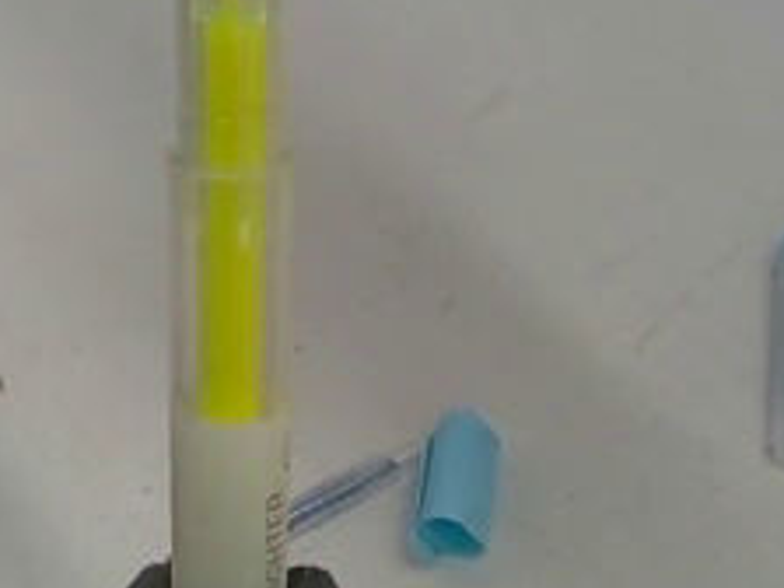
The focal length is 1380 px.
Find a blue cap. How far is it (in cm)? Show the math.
Location: (453, 509)
Endpoints: (448, 554), (465, 412)
Apparent span = sqrt((465 - 448)^2 + (554 - 412)^2) = 143 px
Real span: about 4.3 cm
Distance from the camera = focal length * real span / apparent span = 1380 * 4.3 / 143 = 41.5 cm
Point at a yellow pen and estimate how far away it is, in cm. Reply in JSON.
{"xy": [229, 176], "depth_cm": 10.3}
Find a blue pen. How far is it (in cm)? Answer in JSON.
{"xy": [351, 484], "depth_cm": 42.1}
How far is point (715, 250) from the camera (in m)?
0.452
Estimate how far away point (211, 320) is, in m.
0.107
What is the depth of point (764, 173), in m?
0.467
